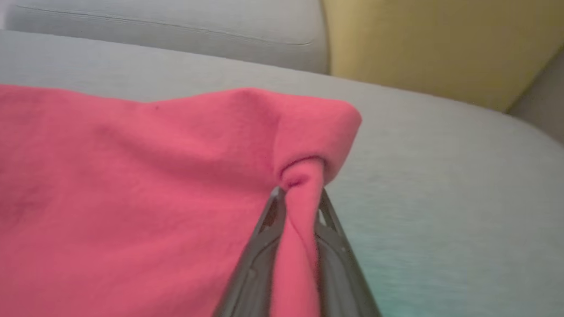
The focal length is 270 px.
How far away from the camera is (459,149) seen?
23.0cm

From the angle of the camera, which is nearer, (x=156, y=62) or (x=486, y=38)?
(x=156, y=62)

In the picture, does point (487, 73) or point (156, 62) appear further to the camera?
point (487, 73)

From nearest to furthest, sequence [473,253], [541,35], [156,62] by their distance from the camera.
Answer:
[473,253] → [156,62] → [541,35]

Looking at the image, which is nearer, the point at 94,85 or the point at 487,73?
the point at 94,85

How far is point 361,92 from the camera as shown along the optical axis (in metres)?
0.29

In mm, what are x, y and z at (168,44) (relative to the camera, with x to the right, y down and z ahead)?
(-178, -180, 434)

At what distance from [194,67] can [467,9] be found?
0.34m

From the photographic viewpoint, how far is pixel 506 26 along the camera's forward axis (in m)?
0.34

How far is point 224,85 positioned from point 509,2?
14.51 inches

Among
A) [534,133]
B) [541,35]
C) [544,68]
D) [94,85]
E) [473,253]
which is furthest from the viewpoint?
[544,68]

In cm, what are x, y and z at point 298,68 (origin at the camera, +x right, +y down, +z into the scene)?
(2.9, -15.5, 46.5)

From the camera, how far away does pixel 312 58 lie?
1.559 ft

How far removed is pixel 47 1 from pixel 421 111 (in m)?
0.57

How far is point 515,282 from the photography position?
0.14 m

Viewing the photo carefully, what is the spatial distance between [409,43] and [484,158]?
214 mm

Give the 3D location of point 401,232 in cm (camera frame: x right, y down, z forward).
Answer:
(7.2, 4.5, 15.5)

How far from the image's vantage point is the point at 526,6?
31.8 centimetres

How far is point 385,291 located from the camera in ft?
0.42

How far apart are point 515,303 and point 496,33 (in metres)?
0.36

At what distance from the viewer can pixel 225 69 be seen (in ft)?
0.91

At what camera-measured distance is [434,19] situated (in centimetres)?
34.2

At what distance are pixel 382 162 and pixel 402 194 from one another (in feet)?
0.10
